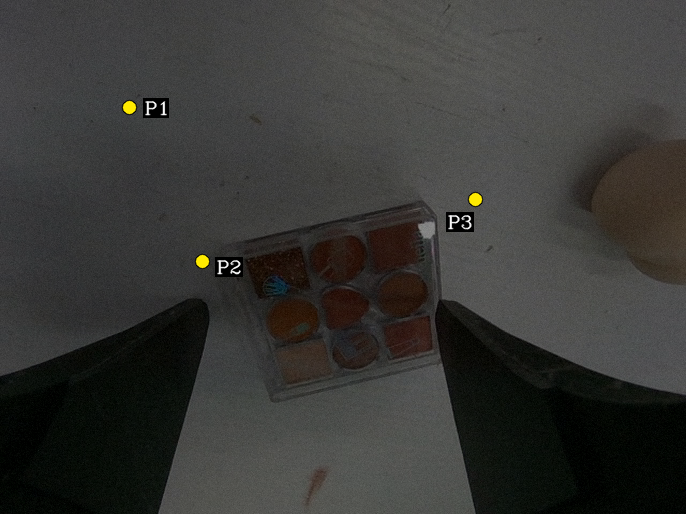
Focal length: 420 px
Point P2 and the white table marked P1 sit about 5.1 centimeters from each other.
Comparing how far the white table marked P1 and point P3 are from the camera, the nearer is the white table marked P1.
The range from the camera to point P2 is 14.1 centimeters.
